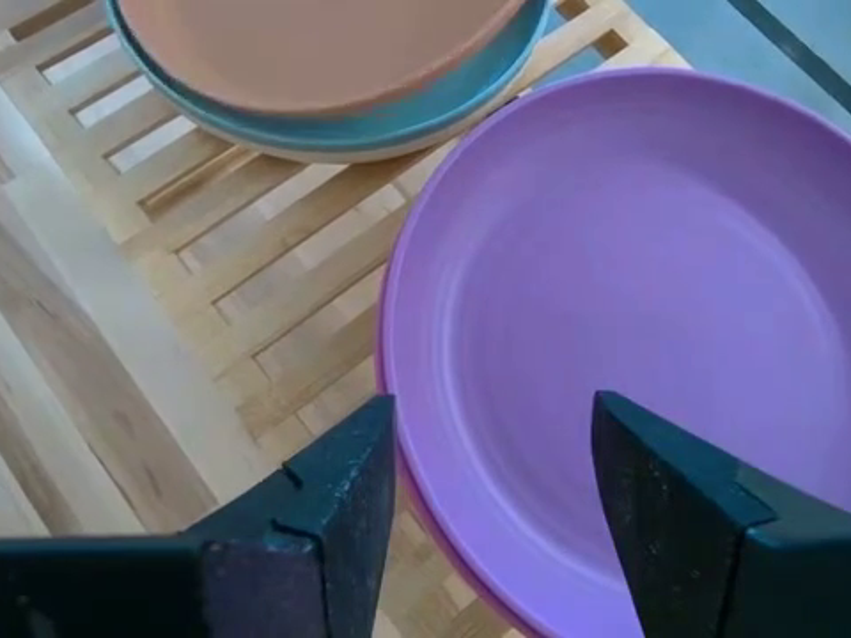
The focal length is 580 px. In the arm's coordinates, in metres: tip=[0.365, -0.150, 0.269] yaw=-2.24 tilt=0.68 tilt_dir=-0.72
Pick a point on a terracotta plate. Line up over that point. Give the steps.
Terracotta plate: at (281, 55)
Going straight down, the gripper lands at: (468, 450)
Error right in the picture ≈ -0.076 m
Error up in the picture ≈ 0.162 m
Picture right, in the arm's axes = (cos(yaw), sin(yaw)) = (cos(-2.24), sin(-2.24)) = (-0.620, -0.784)
Picture up, in the arm's axes = (-sin(yaw), cos(yaw)) = (0.784, -0.620)
Move = error right · picture right + error up · picture up = -0.076 · (-0.620, -0.784) + 0.162 · (0.784, -0.620) = (0.174, -0.041) m
New position = tip + move = (0.365, -0.150) + (0.174, -0.041) = (0.539, -0.191) m
Length of the move = √(0.174² + (-0.041)²) = 0.179 m
Lined up already (within 0.02 m)? 0.179 ≥ 0.02, so no
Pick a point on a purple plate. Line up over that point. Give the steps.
Purple plate: at (667, 250)
Going straight down, the gripper lands at: (468, 450)
Error right in the picture ≈ 0.073 m
Error up in the picture ≈ 0.072 m
Picture right, in the arm's axes = (cos(yaw), sin(yaw)) = (cos(-2.24), sin(-2.24)) = (-0.620, -0.784)
Picture up, in the arm's axes = (-sin(yaw), cos(yaw)) = (0.784, -0.620)
Move = error right · picture right + error up · picture up = 0.073 · (-0.620, -0.784) + 0.072 · (0.784, -0.620) = (0.011, -0.102) m
New position = tip + move = (0.365, -0.150) + (0.011, -0.102) = (0.376, -0.252) m
Length of the move = √(0.011² + (-0.102)²) = 0.103 m
Lined up already (within 0.02 m)? 0.103 ≥ 0.02, so no
